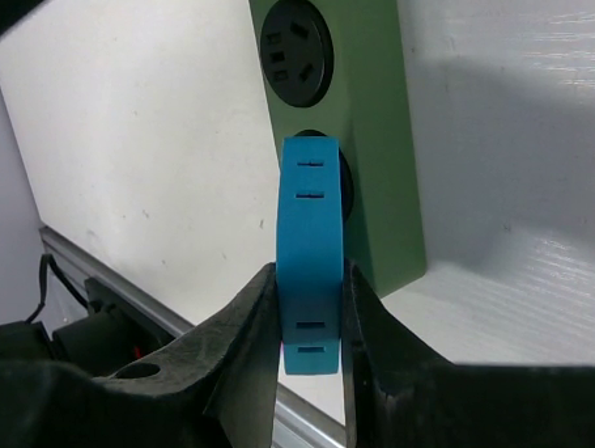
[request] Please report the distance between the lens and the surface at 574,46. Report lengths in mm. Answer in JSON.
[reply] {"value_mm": 131}
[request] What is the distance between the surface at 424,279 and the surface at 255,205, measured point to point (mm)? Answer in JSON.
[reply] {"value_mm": 114}
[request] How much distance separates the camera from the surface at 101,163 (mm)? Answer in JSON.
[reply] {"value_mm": 465}
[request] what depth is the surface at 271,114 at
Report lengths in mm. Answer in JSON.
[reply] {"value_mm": 198}
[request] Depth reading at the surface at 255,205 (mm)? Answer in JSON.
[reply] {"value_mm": 283}
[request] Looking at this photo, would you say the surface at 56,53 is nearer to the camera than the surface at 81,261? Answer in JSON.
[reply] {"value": true}
